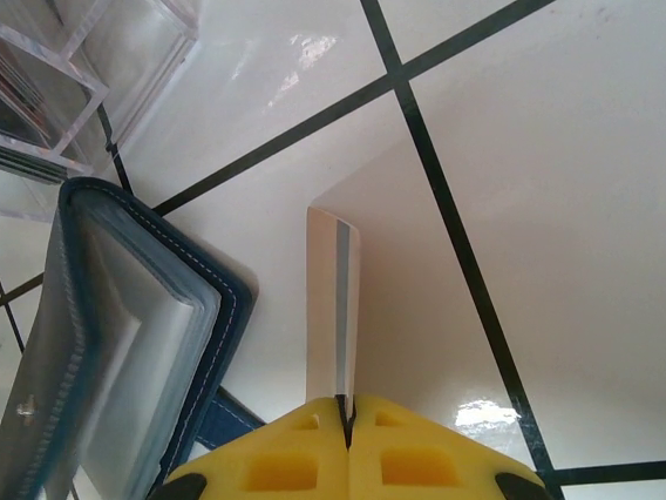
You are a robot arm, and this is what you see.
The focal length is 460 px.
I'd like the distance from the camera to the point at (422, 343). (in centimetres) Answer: 11.5cm
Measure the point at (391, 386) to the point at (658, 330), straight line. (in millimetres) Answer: 62mm
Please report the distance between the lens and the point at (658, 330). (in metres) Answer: 0.091m
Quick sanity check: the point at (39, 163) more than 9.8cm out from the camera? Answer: yes
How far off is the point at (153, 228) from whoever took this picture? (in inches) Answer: 5.8in
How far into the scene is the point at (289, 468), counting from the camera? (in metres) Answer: 0.071m
